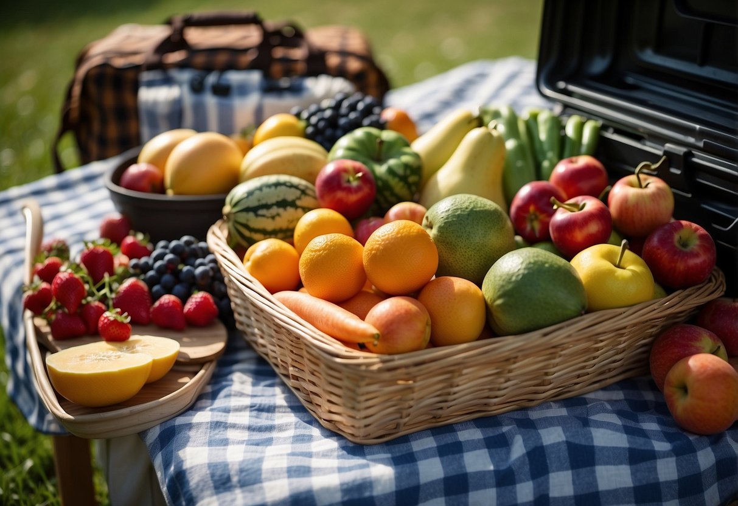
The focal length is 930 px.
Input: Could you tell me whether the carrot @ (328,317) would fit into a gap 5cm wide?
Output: Yes
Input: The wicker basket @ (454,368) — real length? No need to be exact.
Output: 44cm
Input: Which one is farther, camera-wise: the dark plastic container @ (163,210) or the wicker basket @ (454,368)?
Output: The dark plastic container
